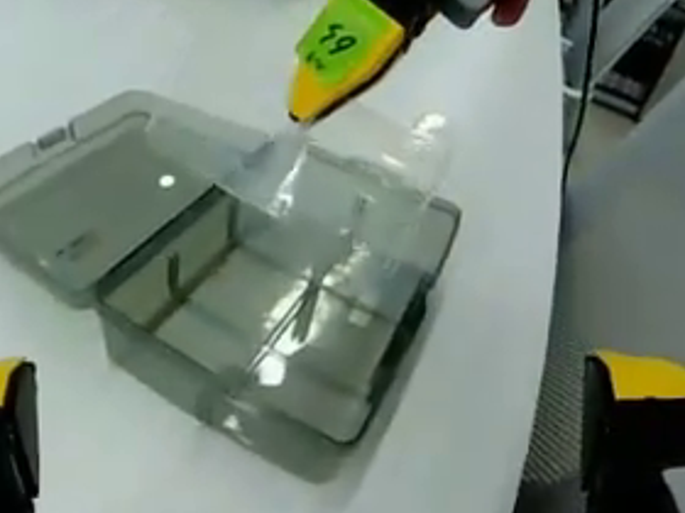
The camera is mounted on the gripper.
What is the depth value of pixel (541, 160) (m)? Reply in plain English. The scene depth at pixel (541, 160) is 0.444 metres.
Guess how far pixel (226, 333) is from the lens. [m] Reply in plain English. In camera coordinates, pixel (226, 333) has a depth of 0.240 metres.
Which one is closer to the lens, pixel (238, 128) or pixel (42, 484), in this image? Reply in plain English. Between pixel (238, 128) and pixel (42, 484), the lens is nearest to pixel (42, 484).
How far off is pixel (370, 499) from whoever took this picture (m)? Reply in plain English. The image puts pixel (370, 499) at a depth of 0.197 metres.
How far away does pixel (458, 111) sit from the point where this was shot (m)? Reply in plain English. The distance between the lens and pixel (458, 111) is 0.478 metres.
How far does the camera sit from pixel (133, 445) (m)? Reply in plain English. Pixel (133, 445) lies at roughly 0.188 metres from the camera.
Next, the distance between pixel (458, 111) and pixel (226, 333). [m] Reply in plain English. The estimated distance from pixel (226, 333) to pixel (458, 111) is 0.340 metres.
